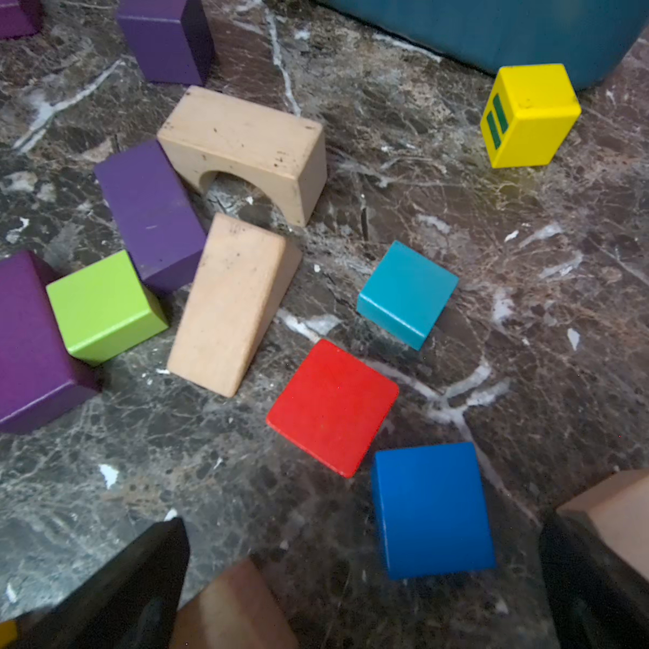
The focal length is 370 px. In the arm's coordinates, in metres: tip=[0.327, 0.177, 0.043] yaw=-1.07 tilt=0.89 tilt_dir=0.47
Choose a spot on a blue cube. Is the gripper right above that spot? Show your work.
Blue cube: pixel (430, 506)
Where the gripper would land: (355, 534)
Gap right in the image ~ 0.019 m
Gap up in the image ~ 0.008 m
Image right, in the arm's axes = (cos(yaw), sin(yaw)) = (cos(-1.07), sin(-1.07)) = (0.480, -0.877)
Image up, in the arm's axes = (-sin(yaw), cos(yaw)) = (0.877, 0.480)
Move = gap right * image right + gap up * image up = 0.019 * (0.480, -0.877) + 0.008 * (0.877, 0.480) = (0.016, -0.013) m
New position = tip + move = (0.327, 0.177) + (0.016, -0.013) = (0.343, 0.164) m
Length of the move = sqrt(0.016**2 + (-0.013)**2) = 0.021 m
Lined up (within 0.02 m)? 0.021 >= 0.02, so no
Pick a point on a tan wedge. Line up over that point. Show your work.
Tan wedge: pixel (646, 534)
Where the gripper would land: (355, 534)
Gap right in the image ~ 0.085 m
Gap up in the image ~ 0.001 m
Image right, in the arm's axes = (cos(yaw), sin(yaw)) = (cos(-1.07), sin(-1.07)) = (0.480, -0.877)
Image up, in the arm's axes = (-sin(yaw), cos(yaw)) = (0.877, 0.480)
Move = gap right * image right + gap up * image up = 0.085 * (0.480, -0.877) + 0.001 * (0.877, 0.480) = (0.042, -0.074) m
New position = tip + move = (0.327, 0.177) + (0.042, -0.074) = (0.369, 0.103) m
Length of the move = sqrt(0.042**2 + (-0.074)**2) = 0.085 m
Lined up before moving (within 0.02 m)? 0.085 >= 0.02, so no
